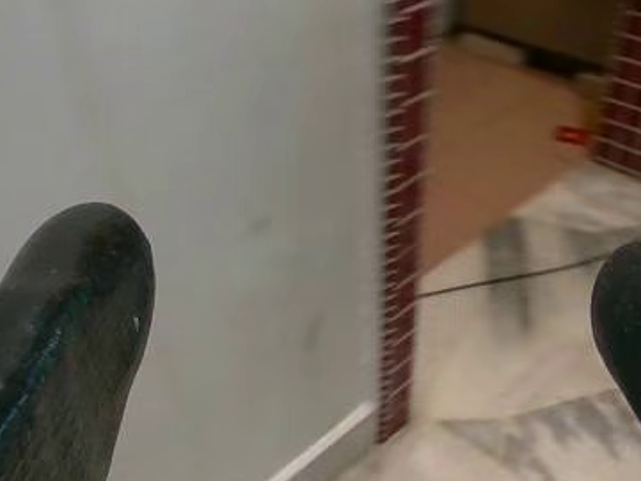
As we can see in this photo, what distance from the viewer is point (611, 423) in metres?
1.05

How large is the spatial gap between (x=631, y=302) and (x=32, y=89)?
488mm

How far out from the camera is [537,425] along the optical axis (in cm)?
105.5

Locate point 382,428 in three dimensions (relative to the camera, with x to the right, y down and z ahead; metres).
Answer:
(0.088, 0.266, 1.025)

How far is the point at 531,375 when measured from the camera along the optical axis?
113.0 centimetres

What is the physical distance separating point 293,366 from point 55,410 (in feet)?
2.60

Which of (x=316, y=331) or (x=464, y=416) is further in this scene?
(x=464, y=416)

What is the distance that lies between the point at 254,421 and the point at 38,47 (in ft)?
1.65

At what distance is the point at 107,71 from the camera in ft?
1.76

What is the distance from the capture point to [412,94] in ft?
2.47

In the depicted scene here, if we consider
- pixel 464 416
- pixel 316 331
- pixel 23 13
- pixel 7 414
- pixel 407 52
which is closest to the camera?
pixel 7 414

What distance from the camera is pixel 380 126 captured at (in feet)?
2.52

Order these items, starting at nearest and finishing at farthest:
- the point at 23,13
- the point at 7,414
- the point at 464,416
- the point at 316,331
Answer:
the point at 7,414 → the point at 23,13 → the point at 316,331 → the point at 464,416

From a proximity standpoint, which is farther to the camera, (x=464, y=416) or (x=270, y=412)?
(x=464, y=416)

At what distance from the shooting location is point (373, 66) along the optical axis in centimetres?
74.6

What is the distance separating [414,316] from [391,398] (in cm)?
13.3

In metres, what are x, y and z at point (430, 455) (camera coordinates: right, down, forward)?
(0.155, 0.304, 1.022)

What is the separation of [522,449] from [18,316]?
3.423 ft

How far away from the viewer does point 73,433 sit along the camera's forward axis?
7.3cm

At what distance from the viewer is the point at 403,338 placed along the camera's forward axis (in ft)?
3.10

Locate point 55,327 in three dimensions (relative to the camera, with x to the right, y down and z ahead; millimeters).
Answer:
(-25, 8, 69)

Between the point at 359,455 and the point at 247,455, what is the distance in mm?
216
